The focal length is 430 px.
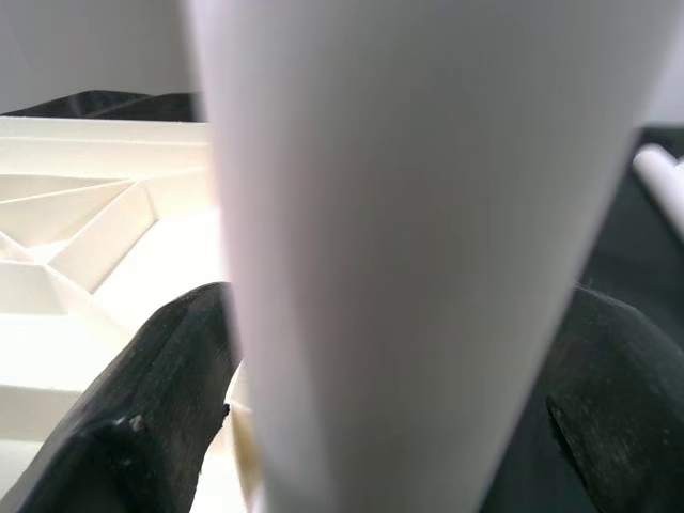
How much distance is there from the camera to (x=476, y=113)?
50 millimetres

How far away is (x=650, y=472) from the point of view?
0.060 m

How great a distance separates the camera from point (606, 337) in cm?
6.6

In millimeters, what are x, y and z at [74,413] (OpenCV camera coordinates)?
(-46, 28, 73)

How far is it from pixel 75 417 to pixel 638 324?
88 mm

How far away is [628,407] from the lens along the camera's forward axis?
6.2 cm

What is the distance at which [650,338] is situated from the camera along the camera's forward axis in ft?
0.211

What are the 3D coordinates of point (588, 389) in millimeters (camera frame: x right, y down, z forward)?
(39, 22, 69)

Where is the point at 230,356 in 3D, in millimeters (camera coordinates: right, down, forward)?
(-20, 19, 77)

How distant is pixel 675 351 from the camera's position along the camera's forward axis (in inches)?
2.49

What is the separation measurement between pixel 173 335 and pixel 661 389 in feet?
0.226

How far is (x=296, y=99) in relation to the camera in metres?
0.050

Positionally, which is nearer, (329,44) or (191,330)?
(329,44)

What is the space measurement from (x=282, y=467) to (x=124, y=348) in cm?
4.3

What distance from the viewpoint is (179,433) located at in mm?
66

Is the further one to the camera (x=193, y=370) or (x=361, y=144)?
(x=193, y=370)

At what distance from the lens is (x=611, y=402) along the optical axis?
65 mm
